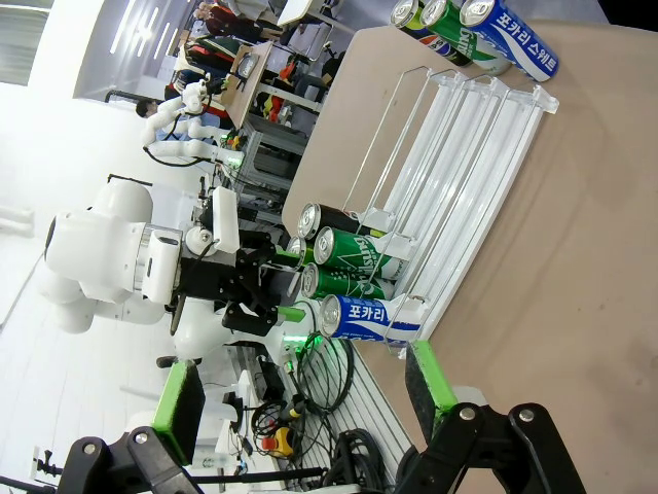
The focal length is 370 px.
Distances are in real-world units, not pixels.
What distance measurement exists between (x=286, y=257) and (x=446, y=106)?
0.337 metres

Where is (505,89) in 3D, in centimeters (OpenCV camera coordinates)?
(22.6, -21.2, 41.2)

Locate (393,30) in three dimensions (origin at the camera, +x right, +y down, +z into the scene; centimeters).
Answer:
(14.3, -50.4, 73.0)

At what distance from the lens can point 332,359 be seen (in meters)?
0.955

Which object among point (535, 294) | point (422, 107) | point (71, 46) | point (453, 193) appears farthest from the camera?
point (71, 46)

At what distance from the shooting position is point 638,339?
24.6 centimetres

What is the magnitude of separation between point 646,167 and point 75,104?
433.7 cm

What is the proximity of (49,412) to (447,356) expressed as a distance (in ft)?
9.747

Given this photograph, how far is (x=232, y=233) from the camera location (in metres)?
0.379

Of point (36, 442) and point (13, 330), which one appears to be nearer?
point (36, 442)

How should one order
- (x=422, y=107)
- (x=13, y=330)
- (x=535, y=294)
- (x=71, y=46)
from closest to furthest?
(x=535, y=294) < (x=422, y=107) < (x=13, y=330) < (x=71, y=46)

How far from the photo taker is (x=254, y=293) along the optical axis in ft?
1.484

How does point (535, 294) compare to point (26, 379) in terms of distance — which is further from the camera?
point (26, 379)

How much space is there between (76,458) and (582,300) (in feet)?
1.299

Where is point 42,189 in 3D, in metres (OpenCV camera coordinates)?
(-3.194, -0.716, 3.244)

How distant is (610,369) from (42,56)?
14.937 ft

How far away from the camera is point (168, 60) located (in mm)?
6198

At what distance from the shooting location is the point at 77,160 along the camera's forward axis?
3301mm

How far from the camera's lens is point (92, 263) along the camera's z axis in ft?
1.225

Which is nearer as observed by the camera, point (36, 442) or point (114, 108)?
point (36, 442)

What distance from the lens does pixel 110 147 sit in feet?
11.168

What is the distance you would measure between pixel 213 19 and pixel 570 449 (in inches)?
232.97

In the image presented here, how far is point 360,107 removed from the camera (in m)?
0.791
